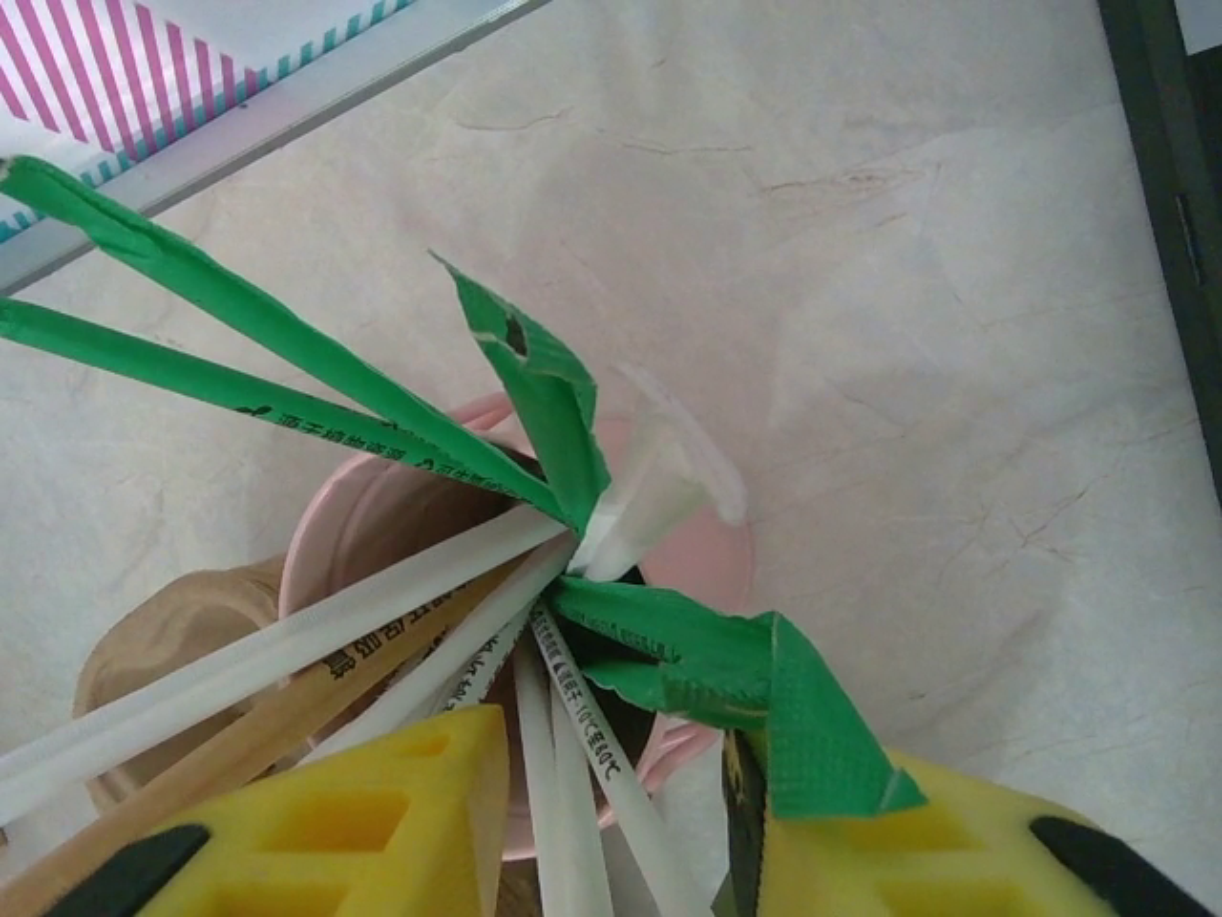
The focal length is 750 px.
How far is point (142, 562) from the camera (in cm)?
34.4
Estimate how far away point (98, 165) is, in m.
0.352
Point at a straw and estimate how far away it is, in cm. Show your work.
Pixel: (125, 726)
Edge pixels: (260, 632), (282, 676)
Apparent span = √((282 − 260)² + (676 − 632)²) = 49 px
Actual span ≈ 1.1 cm
Distance from the camera = focal length × actual span ÷ apparent span = 750 × 1.1 ÷ 49 = 16.8 cm
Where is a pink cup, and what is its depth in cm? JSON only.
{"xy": [379, 511], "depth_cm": 19.1}
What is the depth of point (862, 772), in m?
0.060
